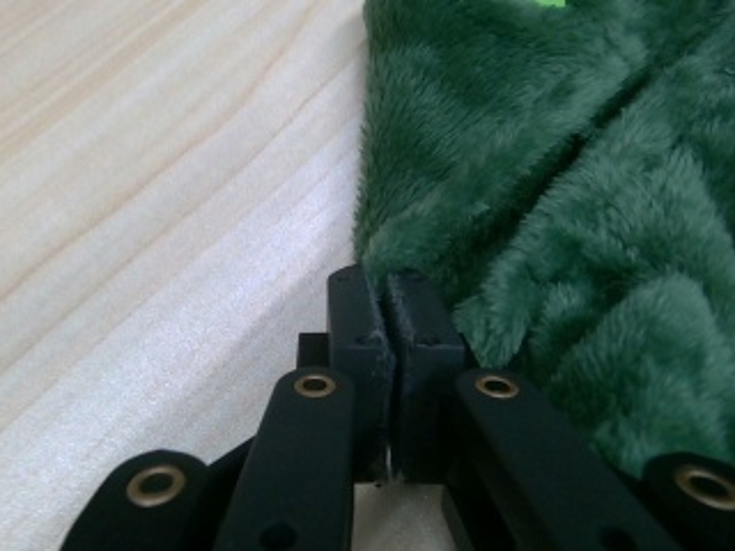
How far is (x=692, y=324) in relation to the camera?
89 millimetres

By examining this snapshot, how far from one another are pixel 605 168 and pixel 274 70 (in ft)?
0.304

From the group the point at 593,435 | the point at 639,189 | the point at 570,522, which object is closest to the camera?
the point at 570,522

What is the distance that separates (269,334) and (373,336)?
4.5cm

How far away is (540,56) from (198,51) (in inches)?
3.75

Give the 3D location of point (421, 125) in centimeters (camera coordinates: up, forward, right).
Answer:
(3.5, 11.6, 1.2)

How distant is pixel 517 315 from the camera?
96 mm

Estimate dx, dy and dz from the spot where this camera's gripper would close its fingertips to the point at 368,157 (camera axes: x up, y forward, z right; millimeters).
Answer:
(35, 4, -1)

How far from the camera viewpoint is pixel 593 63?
0.128m

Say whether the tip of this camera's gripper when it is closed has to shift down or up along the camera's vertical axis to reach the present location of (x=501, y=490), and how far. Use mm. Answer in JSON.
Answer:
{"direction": "down", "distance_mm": 17}

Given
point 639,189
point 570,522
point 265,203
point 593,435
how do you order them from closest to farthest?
1. point 570,522
2. point 593,435
3. point 639,189
4. point 265,203

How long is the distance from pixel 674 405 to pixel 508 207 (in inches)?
1.86

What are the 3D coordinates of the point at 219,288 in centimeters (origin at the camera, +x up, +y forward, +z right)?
(-0.3, 11.9, -3.6)

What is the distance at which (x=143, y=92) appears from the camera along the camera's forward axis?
137mm

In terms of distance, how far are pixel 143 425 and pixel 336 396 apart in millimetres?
60

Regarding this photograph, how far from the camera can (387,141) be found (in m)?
0.115

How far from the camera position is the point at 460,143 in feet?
0.378

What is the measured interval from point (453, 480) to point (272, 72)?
120mm

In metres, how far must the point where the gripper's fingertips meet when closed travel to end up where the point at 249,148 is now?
0.057

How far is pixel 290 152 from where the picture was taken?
13.4 cm

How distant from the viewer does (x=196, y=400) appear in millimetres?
109

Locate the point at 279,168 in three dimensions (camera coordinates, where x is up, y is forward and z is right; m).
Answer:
(0.029, 0.132, -0.024)

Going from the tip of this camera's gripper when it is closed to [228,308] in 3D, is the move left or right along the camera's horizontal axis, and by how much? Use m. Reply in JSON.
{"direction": "left", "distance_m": 0.034}

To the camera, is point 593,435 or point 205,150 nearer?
point 593,435

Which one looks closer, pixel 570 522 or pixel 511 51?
pixel 570 522

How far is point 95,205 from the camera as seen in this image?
12.3 cm

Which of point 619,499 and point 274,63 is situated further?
point 274,63
